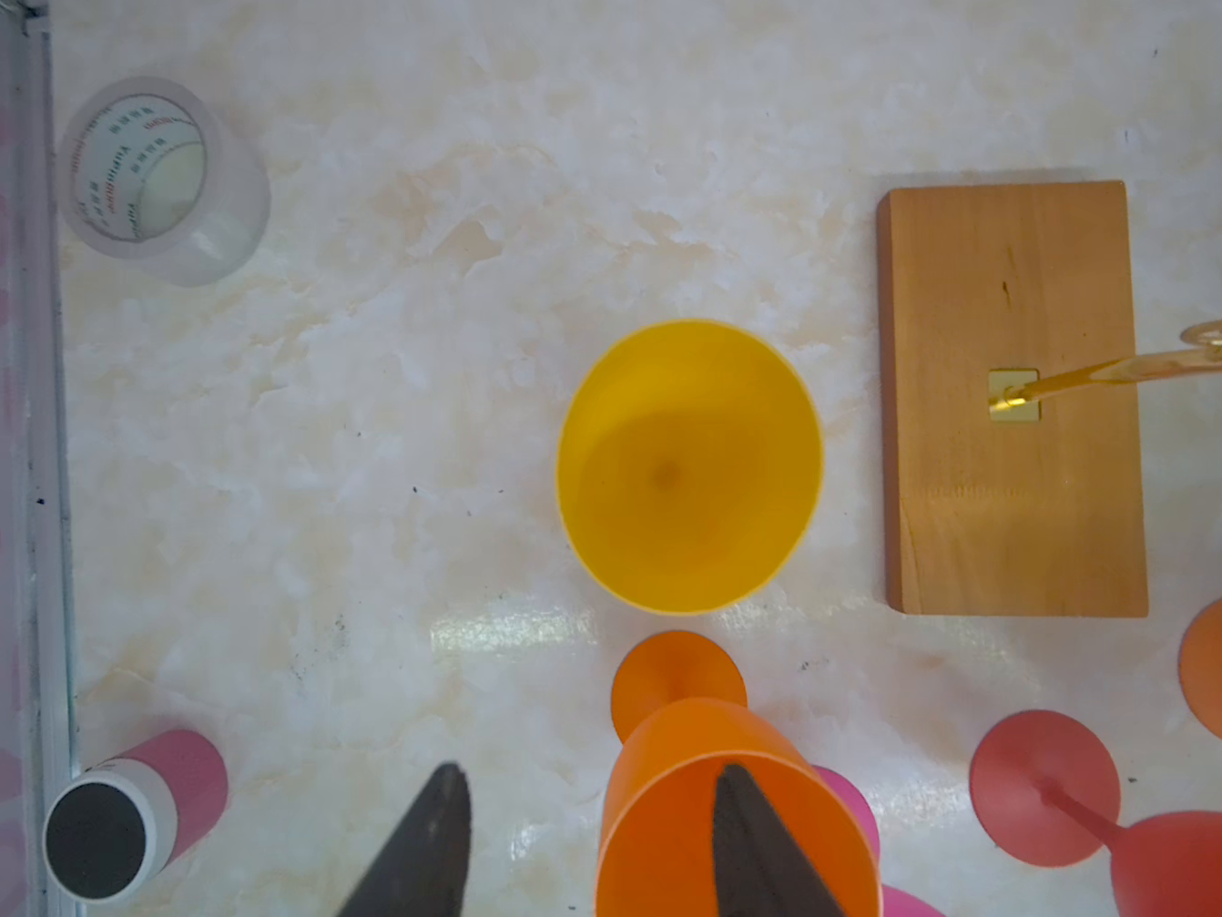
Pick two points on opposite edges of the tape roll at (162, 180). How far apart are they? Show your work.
True size ~ 9.1 cm
Edges: (115, 257), (211, 112)
Size in the image = sqrt((211 - 115)**2 + (257 - 112)**2) = 174 px
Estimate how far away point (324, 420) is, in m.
0.369
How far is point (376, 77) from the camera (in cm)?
38.0
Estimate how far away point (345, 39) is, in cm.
38.4
